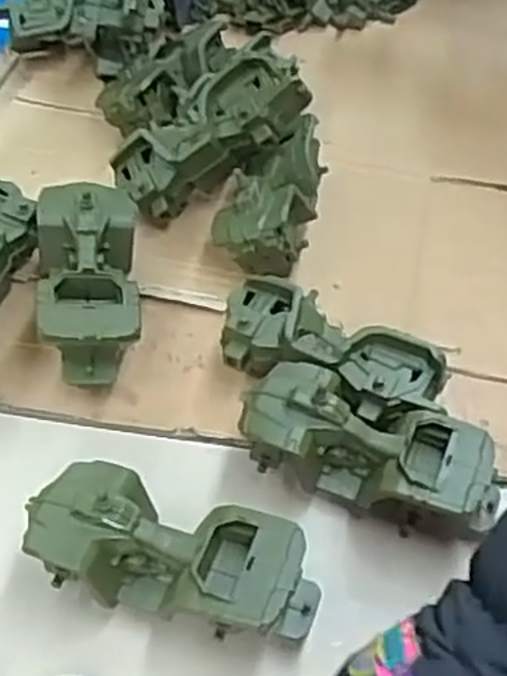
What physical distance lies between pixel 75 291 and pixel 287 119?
0.826 feet

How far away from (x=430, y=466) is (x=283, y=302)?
17.1 cm

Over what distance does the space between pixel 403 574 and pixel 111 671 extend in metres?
0.21

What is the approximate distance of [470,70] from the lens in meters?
1.06

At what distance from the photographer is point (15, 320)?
28.90 inches

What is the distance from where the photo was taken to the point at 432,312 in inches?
30.29

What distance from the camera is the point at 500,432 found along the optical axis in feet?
2.17

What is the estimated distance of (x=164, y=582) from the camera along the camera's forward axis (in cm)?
55.6

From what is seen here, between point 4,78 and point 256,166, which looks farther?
point 4,78

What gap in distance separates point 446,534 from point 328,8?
0.74 m

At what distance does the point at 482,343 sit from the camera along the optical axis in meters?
0.73

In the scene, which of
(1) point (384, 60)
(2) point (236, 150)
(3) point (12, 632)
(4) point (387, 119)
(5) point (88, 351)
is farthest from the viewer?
(1) point (384, 60)

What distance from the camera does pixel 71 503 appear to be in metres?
0.54

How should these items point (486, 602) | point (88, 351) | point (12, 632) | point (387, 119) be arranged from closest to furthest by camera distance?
point (486, 602) < point (12, 632) < point (88, 351) < point (387, 119)

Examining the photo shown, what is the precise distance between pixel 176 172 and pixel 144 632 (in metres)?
0.41

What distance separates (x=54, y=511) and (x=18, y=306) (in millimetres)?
258

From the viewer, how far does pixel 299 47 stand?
1.04 metres

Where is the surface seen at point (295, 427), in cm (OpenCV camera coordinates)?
(2.9, 6.2, 58.1)

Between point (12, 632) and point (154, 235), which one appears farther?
point (154, 235)

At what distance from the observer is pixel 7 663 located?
53.0 cm

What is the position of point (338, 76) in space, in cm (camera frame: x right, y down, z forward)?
(9.8, -30.0, 100.0)

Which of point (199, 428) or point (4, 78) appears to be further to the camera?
point (4, 78)

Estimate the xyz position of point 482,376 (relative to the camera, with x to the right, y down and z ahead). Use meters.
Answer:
(0.190, 0.033, 0.703)
